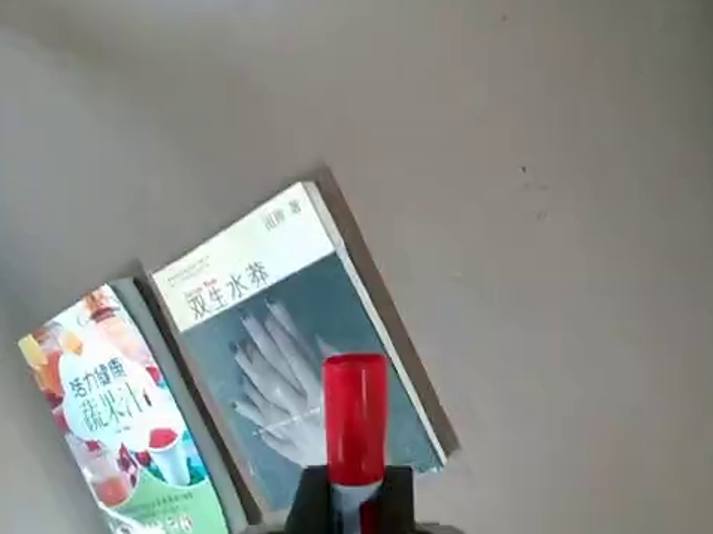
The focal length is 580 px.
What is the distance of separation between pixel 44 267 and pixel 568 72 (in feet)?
1.556

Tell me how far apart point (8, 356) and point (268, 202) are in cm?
38.0

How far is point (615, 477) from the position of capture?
33.3 cm

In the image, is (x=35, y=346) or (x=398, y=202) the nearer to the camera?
(x=398, y=202)

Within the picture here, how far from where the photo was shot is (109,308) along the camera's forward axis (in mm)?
487

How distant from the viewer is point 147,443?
509mm

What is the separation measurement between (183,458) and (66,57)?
338 mm

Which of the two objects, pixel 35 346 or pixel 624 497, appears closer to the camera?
pixel 624 497

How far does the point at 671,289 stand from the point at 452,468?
18.4cm

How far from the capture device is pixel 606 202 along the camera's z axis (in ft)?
1.009

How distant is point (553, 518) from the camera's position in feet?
1.169

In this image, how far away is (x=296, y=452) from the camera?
1.433 ft

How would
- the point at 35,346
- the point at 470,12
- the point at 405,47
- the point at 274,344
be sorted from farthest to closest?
1. the point at 35,346
2. the point at 274,344
3. the point at 405,47
4. the point at 470,12

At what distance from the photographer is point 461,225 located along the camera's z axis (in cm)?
34.9

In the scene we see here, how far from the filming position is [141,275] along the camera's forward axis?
0.487m

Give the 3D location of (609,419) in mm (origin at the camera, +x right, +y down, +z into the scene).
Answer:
(149, 90, 328)

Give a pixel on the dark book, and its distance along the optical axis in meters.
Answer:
(301, 346), 0.413 meters

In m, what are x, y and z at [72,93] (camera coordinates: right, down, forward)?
(-0.226, -0.138, 0.481)
